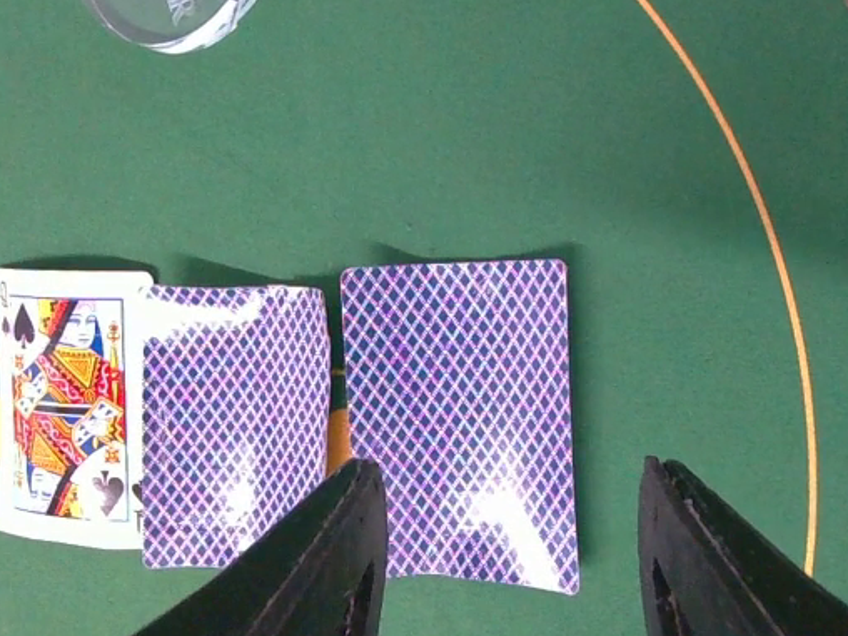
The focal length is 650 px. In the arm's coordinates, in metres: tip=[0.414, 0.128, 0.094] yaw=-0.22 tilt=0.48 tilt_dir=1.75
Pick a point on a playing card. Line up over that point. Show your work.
Playing card: pixel (69, 343)
Where the gripper would land: (569, 401)
Error right in the image ~ -0.152 m
Error up in the image ~ 0.011 m
Image right, in the arm's axes = (cos(yaw), sin(yaw)) = (cos(-0.22), sin(-0.22)) = (0.976, -0.218)
Image up, in the arm's axes = (-sin(yaw), cos(yaw)) = (0.218, 0.976)
Move = error right * image right + error up * image up = -0.152 * (0.976, -0.218) + 0.011 * (0.218, 0.976) = (-0.146, 0.044) m
Target = tip + move = (0.414, 0.128) + (-0.146, 0.044) = (0.268, 0.172) m
Length of the move = sqrt((-0.146)**2 + 0.044**2) = 0.152 m
Already lined up (within 0.02 m)? 0.152 >= 0.02, so no
